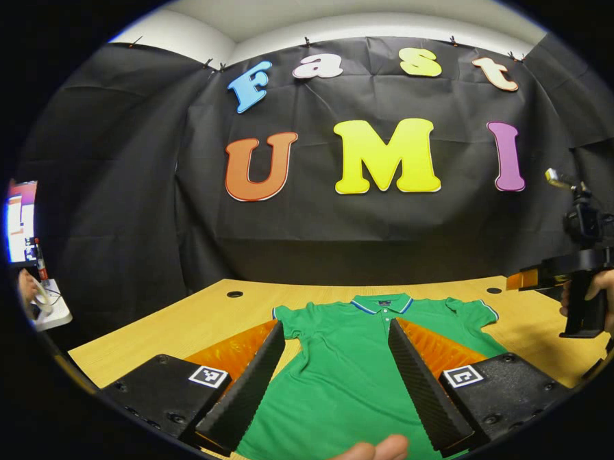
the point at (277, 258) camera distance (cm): 75.3
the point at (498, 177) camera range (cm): 48.5
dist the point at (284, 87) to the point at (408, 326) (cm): 100.1
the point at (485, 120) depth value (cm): 49.5
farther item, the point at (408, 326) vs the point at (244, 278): point at (244, 278)
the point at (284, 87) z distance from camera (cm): 74.8
